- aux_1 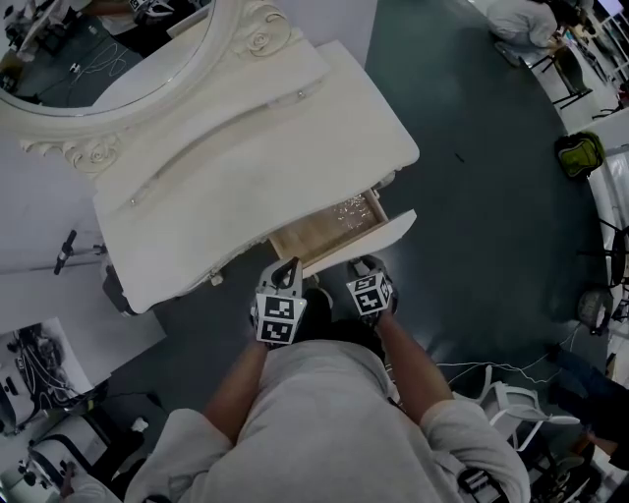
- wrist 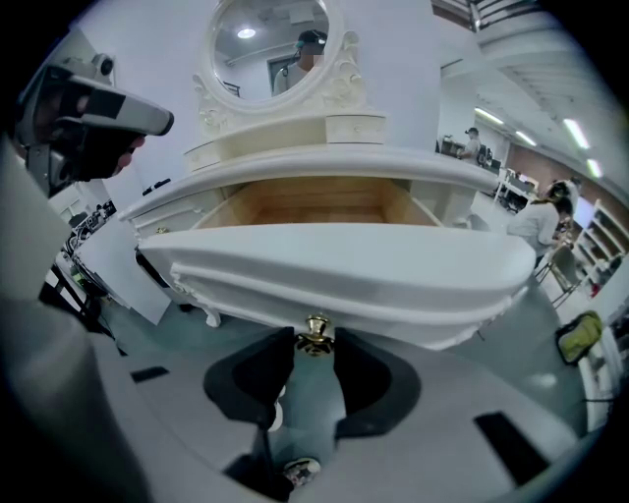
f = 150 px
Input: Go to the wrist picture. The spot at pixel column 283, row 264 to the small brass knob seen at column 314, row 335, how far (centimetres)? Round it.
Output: 6
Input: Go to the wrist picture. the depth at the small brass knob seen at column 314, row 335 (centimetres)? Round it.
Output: 10
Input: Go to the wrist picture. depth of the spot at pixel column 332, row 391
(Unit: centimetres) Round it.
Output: 50
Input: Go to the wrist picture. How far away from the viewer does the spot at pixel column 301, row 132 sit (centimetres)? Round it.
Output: 42
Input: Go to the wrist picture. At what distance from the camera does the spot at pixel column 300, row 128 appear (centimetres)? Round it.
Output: 40
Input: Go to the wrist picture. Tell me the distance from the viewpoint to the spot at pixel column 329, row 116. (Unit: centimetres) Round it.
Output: 32
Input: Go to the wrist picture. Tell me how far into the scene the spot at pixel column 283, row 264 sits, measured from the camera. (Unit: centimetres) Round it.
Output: 9
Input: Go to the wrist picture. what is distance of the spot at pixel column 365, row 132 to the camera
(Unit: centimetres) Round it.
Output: 33
